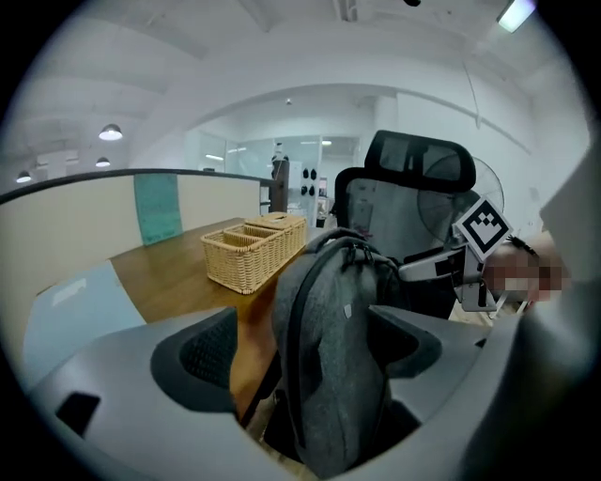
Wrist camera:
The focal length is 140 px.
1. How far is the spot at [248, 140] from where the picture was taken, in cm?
The depth is 337.6 centimetres.
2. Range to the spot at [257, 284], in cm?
I'd say 25.2 centimetres.
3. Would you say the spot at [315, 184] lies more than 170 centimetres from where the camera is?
Yes
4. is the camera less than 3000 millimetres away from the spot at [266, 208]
Yes
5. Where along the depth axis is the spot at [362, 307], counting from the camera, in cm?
The depth is 23.3 centimetres.
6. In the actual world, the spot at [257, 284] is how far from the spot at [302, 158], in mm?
Straight line: 3641 millimetres.
